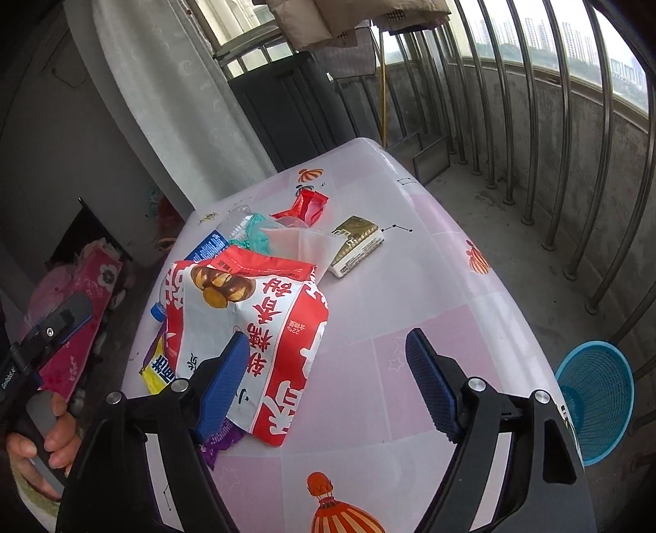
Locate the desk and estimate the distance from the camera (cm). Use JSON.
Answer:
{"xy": [443, 263], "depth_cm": 24.7}

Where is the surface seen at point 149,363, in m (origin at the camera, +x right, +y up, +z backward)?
(-0.225, -0.119, -0.248)

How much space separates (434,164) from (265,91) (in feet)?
2.88

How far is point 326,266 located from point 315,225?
13.4 centimetres

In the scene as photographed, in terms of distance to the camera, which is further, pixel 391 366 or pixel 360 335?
pixel 360 335

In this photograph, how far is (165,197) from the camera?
1159mm

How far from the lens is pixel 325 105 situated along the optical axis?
80.1 centimetres

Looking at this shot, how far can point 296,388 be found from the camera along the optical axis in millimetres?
185

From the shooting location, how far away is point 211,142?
74.1 centimetres

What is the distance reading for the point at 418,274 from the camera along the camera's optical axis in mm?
251

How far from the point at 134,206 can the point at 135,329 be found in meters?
0.94

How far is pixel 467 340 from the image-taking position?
185 mm

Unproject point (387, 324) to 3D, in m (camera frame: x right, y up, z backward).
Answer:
(0.058, -0.051, -0.229)

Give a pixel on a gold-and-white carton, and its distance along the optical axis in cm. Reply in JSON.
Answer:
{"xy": [357, 244], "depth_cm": 28.1}

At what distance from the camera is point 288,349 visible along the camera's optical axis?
7.41 inches

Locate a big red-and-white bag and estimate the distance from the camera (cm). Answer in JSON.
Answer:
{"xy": [254, 324], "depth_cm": 19.6}

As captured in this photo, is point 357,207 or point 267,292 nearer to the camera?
point 267,292

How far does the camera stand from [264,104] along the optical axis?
0.77m

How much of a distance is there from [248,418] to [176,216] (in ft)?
4.28

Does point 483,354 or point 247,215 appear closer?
point 483,354

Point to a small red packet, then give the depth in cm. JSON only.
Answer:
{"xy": [306, 207], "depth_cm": 39.4}
